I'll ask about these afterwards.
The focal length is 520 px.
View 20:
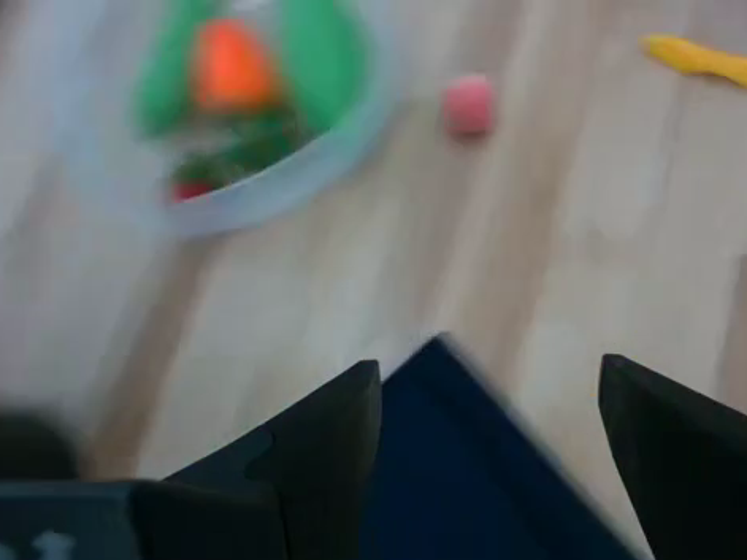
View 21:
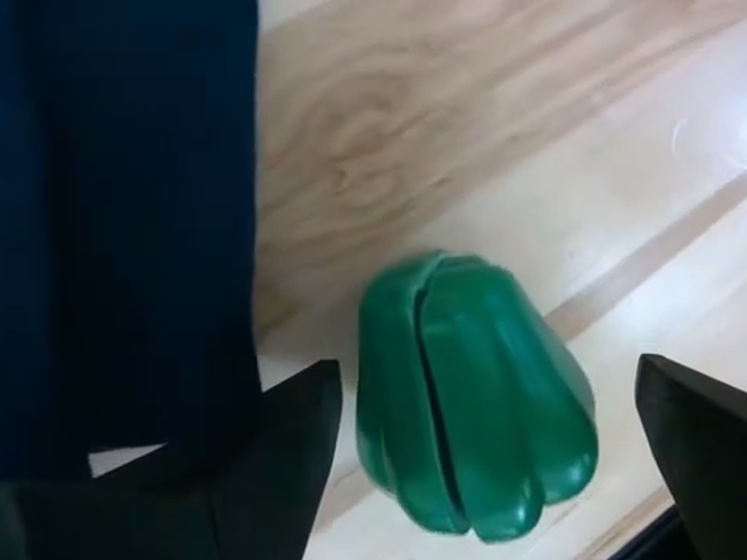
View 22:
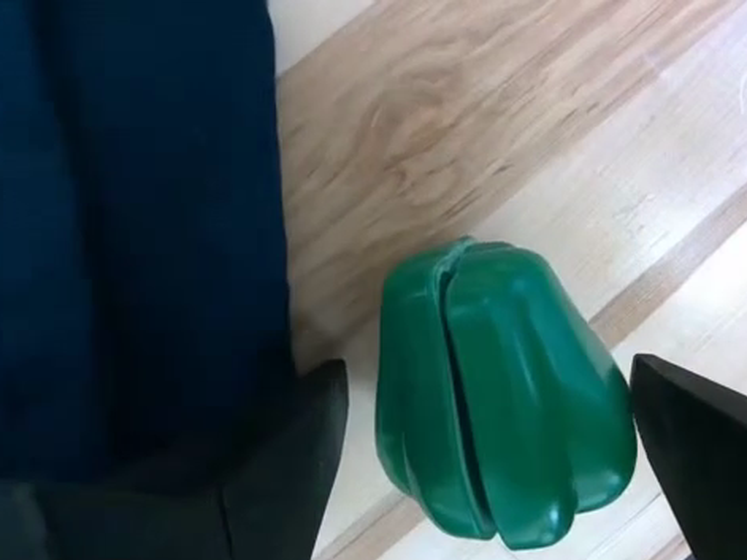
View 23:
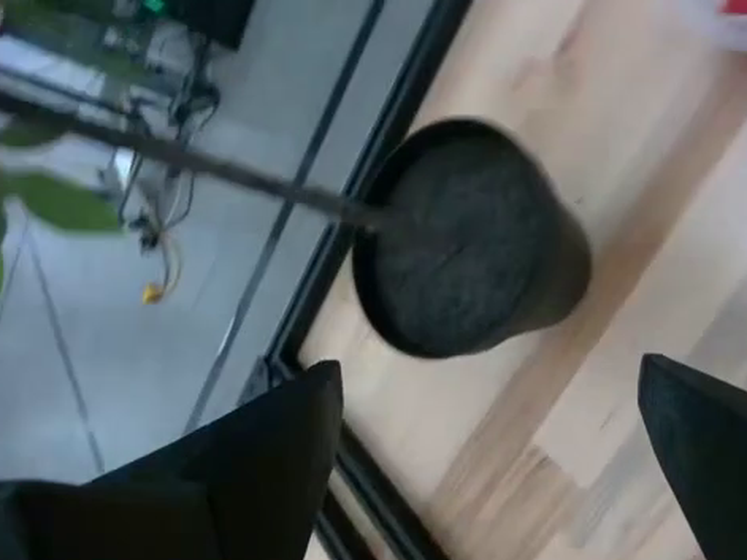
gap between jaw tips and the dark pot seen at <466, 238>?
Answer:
about 6.3in
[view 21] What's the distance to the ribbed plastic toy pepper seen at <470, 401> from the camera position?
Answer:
about 3.4in
